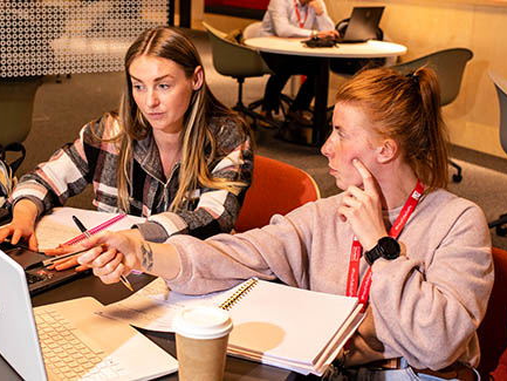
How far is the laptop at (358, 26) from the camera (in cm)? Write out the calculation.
Opposite edges: (338, 31), (382, 32)
True span: about 33.2 cm
Span in pixels = sqrt((382 - 338)^2 + (32 - 31)^2) = 44 px
Focal length: about 750 px
Distance = focal length * true span / span in pixels = 750 * 33.2 / 44 = 565.9 cm
